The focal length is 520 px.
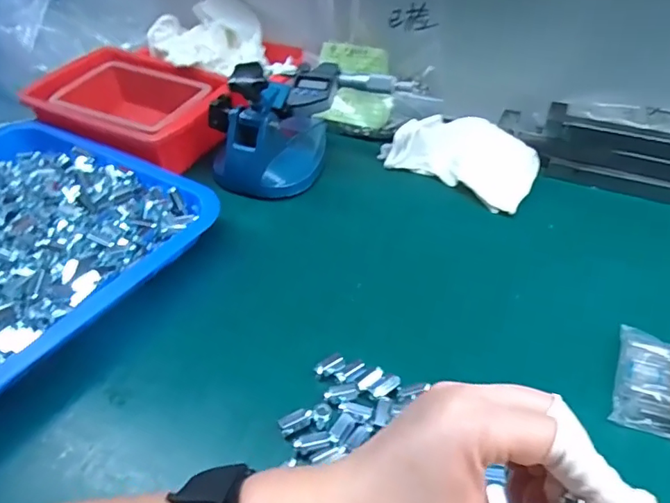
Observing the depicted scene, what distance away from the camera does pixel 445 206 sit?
1.696 feet

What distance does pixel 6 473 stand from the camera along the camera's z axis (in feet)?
1.077

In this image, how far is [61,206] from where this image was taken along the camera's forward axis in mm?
438

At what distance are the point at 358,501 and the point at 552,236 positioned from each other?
1.149 feet

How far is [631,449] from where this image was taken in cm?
33.2

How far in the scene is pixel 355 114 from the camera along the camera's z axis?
1.952 ft

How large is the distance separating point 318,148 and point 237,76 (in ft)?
0.440

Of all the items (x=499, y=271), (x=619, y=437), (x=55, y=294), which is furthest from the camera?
(x=499, y=271)

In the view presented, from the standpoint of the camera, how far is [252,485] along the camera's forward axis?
219 millimetres

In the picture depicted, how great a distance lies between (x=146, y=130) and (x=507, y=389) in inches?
15.92

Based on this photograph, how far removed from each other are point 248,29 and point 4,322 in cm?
45.1

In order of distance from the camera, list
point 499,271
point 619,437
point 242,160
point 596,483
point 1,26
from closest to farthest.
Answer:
point 596,483 < point 619,437 < point 499,271 < point 242,160 < point 1,26

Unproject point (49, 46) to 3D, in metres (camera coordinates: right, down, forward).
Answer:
(-0.357, -0.257, 0.650)

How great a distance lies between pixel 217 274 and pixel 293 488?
251 mm

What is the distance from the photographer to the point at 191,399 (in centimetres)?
35.4

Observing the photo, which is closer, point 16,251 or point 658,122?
point 16,251

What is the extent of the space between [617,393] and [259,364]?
9.71 inches

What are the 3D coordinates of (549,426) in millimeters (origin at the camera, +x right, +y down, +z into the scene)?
(82, 67, 198)

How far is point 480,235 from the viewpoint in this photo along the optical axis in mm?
482

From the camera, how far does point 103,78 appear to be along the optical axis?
1.956 feet

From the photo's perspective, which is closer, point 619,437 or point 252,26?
point 619,437

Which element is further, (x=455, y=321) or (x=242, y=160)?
(x=242, y=160)

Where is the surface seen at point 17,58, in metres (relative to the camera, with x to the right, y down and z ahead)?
(-0.387, -0.236, 0.634)
